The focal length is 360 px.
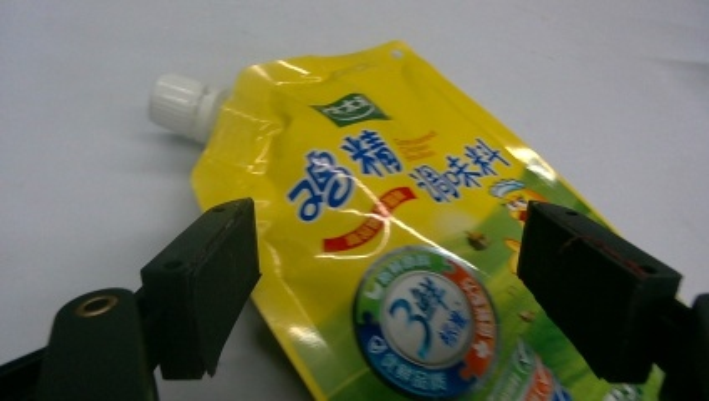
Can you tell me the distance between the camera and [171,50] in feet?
0.573

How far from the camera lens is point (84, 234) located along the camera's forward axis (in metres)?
0.115

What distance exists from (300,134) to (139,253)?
6.6 centimetres

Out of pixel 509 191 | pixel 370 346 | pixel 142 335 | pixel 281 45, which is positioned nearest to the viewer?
pixel 142 335

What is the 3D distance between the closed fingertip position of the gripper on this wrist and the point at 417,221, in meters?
0.013

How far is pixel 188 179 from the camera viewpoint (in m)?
0.136

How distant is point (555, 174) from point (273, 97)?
0.133 metres

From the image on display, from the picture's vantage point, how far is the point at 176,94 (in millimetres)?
126

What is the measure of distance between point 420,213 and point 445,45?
166mm

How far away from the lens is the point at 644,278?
0.206 feet

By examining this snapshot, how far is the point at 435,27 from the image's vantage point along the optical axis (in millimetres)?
256

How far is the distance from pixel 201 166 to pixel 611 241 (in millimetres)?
113

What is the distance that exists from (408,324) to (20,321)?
106 millimetres

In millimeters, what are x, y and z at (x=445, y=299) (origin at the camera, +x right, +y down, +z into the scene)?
(27, 29, 108)

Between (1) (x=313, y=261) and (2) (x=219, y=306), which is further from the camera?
(1) (x=313, y=261)

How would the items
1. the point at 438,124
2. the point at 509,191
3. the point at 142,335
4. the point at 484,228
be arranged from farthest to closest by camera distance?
the point at 438,124 → the point at 509,191 → the point at 484,228 → the point at 142,335

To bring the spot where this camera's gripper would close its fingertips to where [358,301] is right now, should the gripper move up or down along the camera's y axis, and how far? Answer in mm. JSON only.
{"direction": "down", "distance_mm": 22}

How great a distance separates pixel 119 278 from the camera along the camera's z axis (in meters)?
0.110

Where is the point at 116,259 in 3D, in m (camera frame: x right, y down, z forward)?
(-0.075, 0.019, 0.113)

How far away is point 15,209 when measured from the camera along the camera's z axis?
115 millimetres

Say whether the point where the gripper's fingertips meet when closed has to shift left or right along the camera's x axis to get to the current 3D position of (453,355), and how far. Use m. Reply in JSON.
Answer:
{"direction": "right", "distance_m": 0.018}

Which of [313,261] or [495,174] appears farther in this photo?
[495,174]

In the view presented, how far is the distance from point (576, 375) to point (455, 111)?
12.4cm

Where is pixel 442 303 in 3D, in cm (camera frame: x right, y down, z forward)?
(2.6, 3.0, 10.7)

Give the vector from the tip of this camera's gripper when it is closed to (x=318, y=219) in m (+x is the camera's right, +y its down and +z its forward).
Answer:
(-0.021, -0.001, 0.003)

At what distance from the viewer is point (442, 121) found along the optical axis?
173mm
